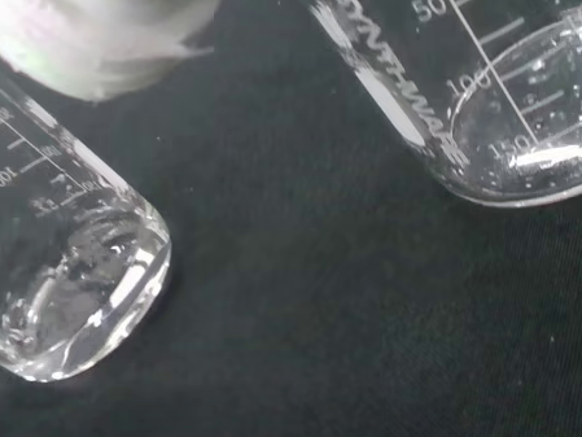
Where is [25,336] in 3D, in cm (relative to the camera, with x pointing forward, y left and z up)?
(22.0, 7.3, -3.2)

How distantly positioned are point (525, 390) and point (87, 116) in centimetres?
26.8

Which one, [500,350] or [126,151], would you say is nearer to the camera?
[500,350]

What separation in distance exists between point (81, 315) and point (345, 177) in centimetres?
8.3

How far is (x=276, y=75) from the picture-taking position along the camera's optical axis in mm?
280

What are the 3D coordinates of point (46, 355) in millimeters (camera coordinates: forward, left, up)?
(224, 68, -38)

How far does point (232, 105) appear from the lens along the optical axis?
0.932 ft

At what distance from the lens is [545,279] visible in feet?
0.511

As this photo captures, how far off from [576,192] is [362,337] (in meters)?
0.054

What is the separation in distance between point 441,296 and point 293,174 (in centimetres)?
7.7

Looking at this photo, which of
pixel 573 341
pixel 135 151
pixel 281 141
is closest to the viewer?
pixel 573 341

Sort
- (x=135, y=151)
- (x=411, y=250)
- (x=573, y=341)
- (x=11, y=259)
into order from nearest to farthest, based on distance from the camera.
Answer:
1. (x=573, y=341)
2. (x=411, y=250)
3. (x=11, y=259)
4. (x=135, y=151)

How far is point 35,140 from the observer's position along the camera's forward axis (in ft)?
0.694

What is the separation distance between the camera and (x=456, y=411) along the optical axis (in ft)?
0.486

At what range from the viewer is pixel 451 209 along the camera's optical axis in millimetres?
184

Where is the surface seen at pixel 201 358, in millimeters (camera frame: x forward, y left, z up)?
(202, 23, -35)

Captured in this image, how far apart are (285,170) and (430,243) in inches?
2.66

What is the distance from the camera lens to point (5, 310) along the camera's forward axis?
0.214m

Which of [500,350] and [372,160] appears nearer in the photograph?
[500,350]

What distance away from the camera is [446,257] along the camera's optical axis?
0.175m

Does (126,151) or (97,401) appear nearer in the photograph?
(97,401)

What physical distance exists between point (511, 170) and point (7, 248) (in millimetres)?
129

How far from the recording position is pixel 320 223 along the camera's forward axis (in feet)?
0.686
